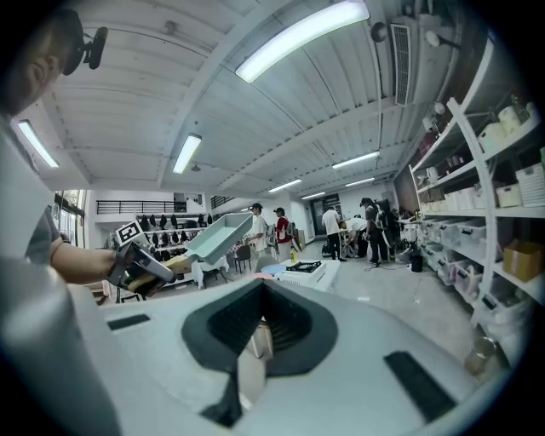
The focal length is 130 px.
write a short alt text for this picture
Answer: a fisheye view of a busy indoor workspace with people standing in the background and white storage shelves on the right.
checking depth order, the surface at (242, 151) or the surface at (320, 211) nearer the camera?
Answer: the surface at (242, 151)
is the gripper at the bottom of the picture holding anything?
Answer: no, nothing seems to be held in the gripper at the bottom.
Which is farther from the spot the photo was taken from, the surface at (337, 201) or the surface at (151, 181)?
Answer: the surface at (337, 201)
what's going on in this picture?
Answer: someone on the left is using a hand-held device near a pale teal rectangular container, in a big room with long ceiling lights, packed shelves and several people further back.
How far does the camera sit from the point at pixel (211, 237) in feet?
Answer: 1.5 feet
Depth-wise, how much farther is the surface at (170, 187) than the surface at (349, 130) in feet?
Answer: 3.7 feet
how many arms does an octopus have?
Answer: eight
